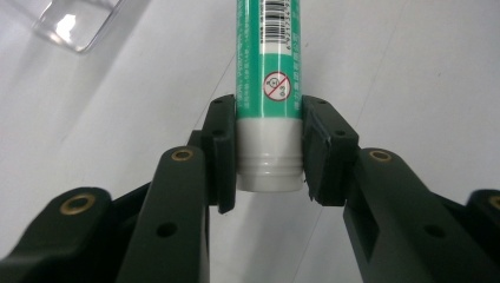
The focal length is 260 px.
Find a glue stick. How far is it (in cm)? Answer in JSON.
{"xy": [268, 53], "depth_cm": 8.1}
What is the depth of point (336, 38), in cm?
17.2
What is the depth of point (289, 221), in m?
0.147
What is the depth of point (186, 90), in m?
0.175
